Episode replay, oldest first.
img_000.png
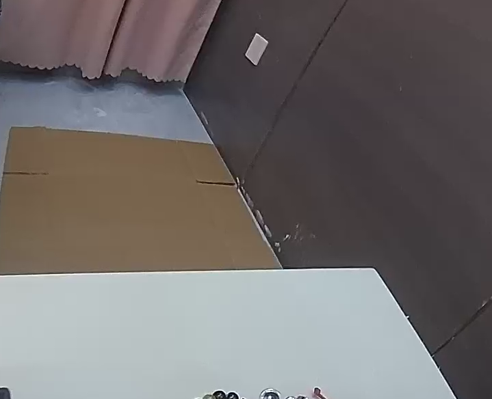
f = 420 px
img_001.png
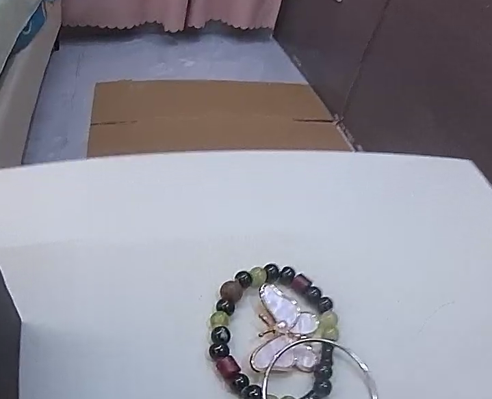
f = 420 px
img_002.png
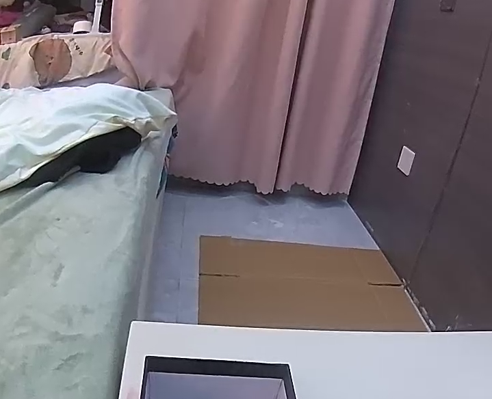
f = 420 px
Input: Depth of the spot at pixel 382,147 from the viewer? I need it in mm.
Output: That's 1659 mm.
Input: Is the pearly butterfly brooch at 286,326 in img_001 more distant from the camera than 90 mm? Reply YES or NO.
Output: YES
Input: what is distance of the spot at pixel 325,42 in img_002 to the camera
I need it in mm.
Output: 1575 mm, roughly.
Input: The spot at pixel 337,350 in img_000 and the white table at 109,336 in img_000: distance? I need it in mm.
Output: Estimated: 163 mm.
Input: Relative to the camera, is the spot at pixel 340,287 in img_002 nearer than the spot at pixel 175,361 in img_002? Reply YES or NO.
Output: NO
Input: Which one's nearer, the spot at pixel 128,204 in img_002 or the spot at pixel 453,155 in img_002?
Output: The spot at pixel 128,204 in img_002 is the nearer one.
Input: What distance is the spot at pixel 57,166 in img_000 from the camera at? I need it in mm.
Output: Around 1065 mm.
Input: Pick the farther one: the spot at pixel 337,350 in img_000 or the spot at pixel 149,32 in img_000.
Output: The spot at pixel 149,32 in img_000 is deeper.
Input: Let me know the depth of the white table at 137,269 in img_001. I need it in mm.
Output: Its depth is about 187 mm.
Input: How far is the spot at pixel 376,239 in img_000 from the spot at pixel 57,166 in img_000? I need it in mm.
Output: I'd say 828 mm.
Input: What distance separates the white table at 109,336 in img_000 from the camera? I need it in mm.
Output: 224 mm, roughly.
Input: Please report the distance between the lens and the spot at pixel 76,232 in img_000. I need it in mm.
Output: Its depth is about 904 mm.
